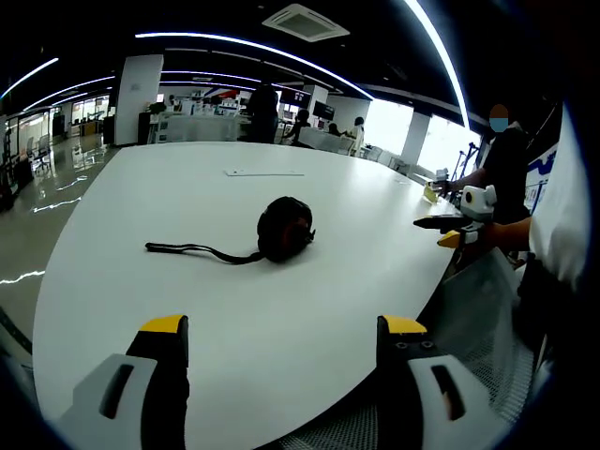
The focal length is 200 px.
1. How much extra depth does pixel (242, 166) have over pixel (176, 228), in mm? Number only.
360
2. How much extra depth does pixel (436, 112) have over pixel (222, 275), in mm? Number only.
3460
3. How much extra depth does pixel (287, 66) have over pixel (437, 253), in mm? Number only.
3886
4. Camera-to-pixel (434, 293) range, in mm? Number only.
303
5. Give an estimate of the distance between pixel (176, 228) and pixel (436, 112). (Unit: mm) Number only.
6353
